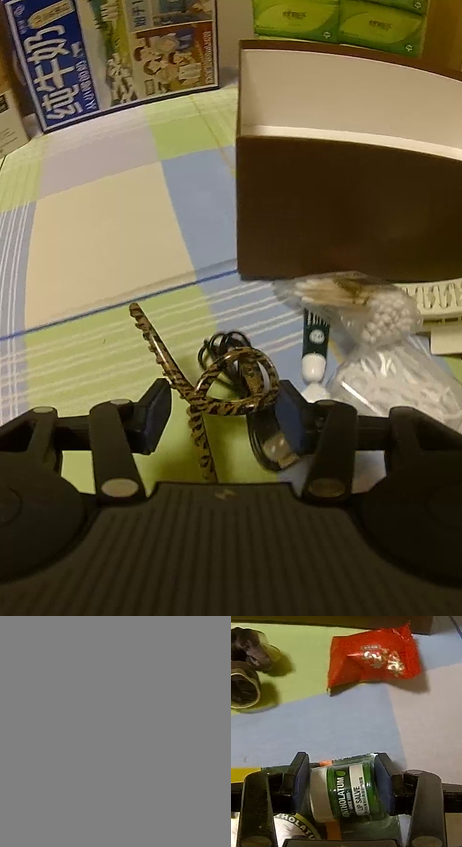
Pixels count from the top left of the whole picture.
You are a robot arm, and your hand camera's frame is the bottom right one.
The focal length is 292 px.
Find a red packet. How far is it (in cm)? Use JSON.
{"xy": [373, 658], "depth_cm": 19.2}
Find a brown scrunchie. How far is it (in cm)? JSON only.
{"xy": [236, 669], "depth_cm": 18.4}
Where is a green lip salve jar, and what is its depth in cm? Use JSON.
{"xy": [345, 794], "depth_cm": 12.9}
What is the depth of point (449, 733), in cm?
18.6
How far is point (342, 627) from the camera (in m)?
0.24
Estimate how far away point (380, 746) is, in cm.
18.8
